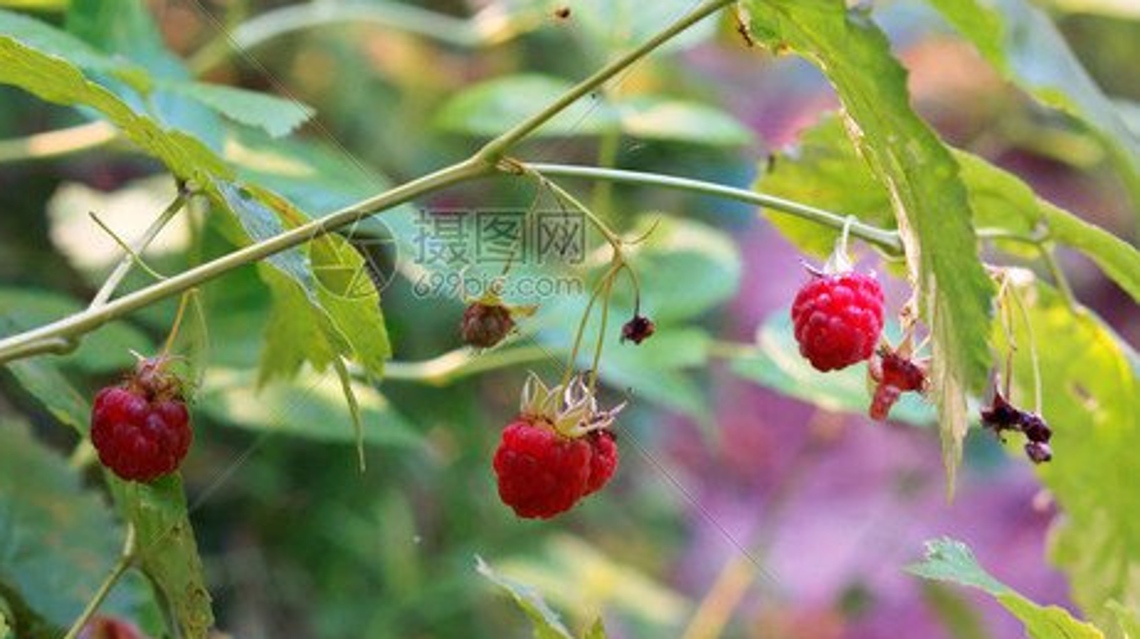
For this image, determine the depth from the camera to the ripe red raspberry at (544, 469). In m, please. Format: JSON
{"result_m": 0.258}
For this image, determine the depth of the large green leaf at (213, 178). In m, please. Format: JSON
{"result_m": 0.247}
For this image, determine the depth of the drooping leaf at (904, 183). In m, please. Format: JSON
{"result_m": 0.236}
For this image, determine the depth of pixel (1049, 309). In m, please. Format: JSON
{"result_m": 0.305}
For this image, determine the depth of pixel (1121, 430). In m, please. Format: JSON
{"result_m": 0.306}
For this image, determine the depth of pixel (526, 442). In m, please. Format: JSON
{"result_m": 0.259}
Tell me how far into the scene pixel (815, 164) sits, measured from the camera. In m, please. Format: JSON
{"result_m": 0.301}
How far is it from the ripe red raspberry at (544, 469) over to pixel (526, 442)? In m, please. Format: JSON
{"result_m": 0.005}
